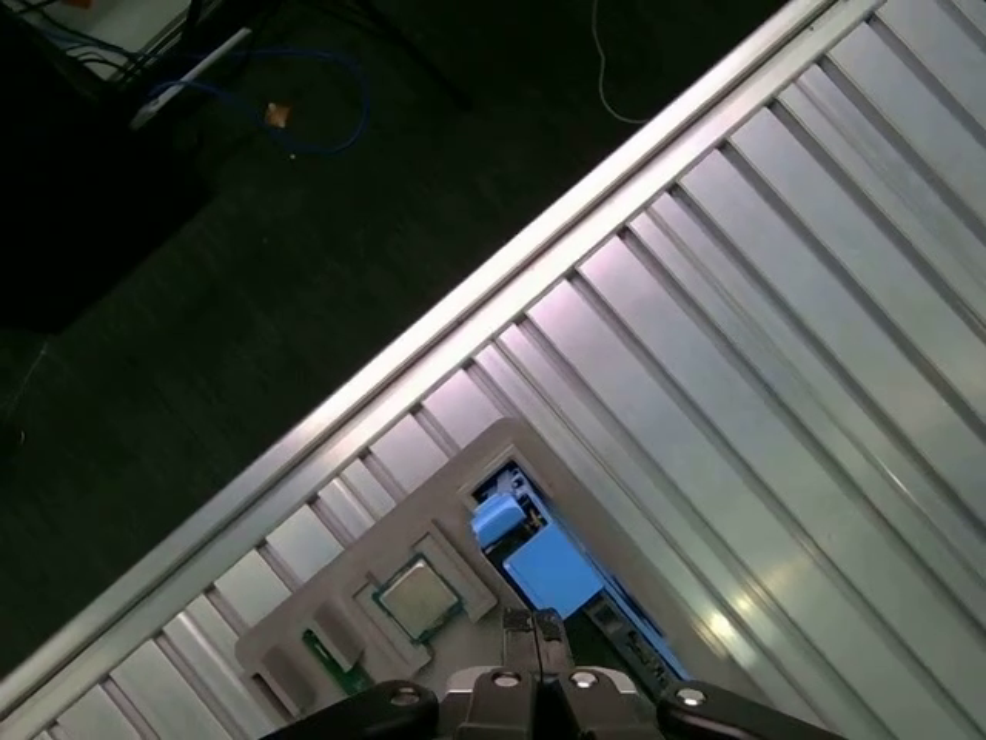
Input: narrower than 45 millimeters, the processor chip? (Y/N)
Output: Y
